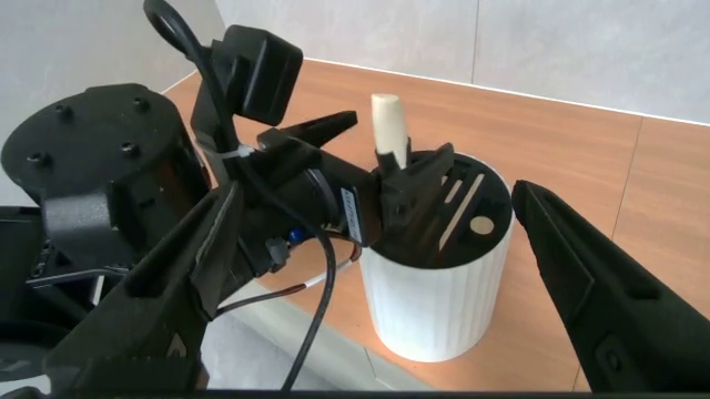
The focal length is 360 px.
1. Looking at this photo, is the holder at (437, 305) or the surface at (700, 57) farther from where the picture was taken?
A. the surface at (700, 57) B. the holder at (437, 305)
A
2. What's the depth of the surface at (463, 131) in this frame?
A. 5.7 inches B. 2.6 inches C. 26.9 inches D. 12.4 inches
C
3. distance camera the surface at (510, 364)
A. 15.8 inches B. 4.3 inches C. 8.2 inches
A
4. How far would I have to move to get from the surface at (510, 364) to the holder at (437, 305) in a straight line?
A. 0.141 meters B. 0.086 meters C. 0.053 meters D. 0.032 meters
A
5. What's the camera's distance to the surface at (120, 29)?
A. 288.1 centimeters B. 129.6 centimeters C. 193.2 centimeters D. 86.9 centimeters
D
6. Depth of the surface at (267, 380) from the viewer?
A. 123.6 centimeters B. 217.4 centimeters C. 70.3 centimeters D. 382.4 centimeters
A
